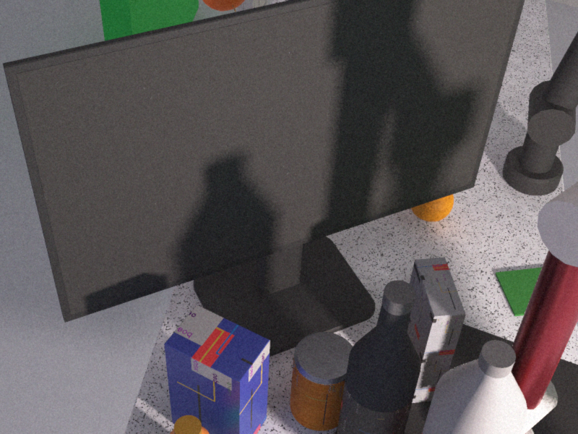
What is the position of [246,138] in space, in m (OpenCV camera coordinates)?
(-0.047, -0.087, 0.935)

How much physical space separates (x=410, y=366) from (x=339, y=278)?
350mm

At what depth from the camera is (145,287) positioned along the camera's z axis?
1026mm

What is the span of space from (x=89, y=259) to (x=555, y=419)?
609 millimetres

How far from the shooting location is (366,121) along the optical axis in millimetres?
1006

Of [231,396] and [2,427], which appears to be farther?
[2,427]

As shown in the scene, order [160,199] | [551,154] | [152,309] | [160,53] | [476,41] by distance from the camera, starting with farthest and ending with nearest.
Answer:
[152,309]
[551,154]
[476,41]
[160,199]
[160,53]

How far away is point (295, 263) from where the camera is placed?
45.26 inches

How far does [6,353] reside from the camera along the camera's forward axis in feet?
6.912

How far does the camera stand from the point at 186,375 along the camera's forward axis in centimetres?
93.7

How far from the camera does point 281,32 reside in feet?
2.813

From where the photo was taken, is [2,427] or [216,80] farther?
[2,427]

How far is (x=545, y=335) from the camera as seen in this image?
82.4cm

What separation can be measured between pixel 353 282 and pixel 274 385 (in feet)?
0.662

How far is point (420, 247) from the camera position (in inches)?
49.58

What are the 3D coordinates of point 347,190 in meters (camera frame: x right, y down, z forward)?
(0.075, -0.034, 1.078)

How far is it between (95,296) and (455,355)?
0.478 meters
